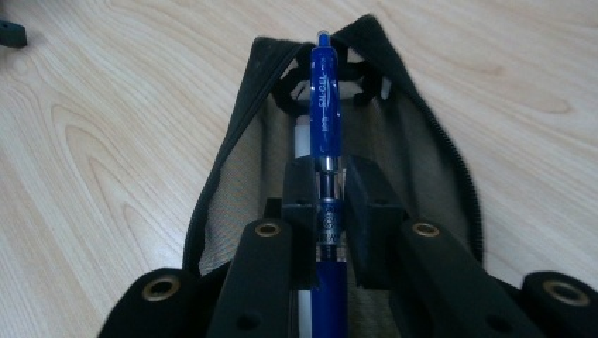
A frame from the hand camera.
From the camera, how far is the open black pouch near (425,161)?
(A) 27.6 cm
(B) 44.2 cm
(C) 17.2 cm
C
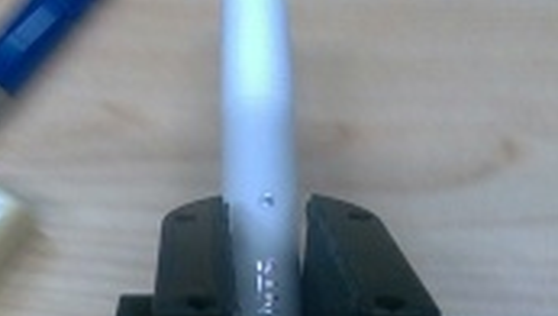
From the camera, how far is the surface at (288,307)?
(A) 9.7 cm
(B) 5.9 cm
A
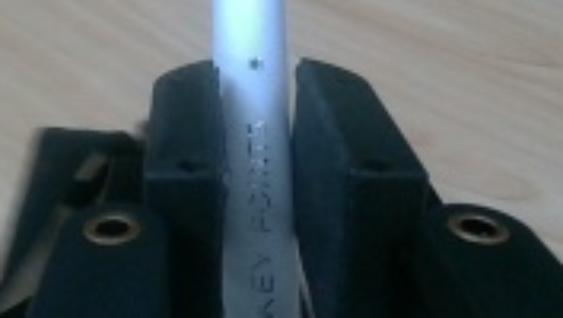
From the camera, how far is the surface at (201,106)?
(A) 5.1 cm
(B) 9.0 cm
B
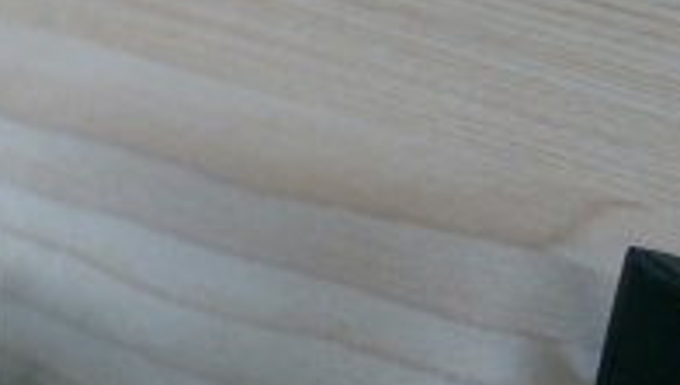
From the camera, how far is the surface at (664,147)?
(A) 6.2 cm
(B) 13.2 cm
B
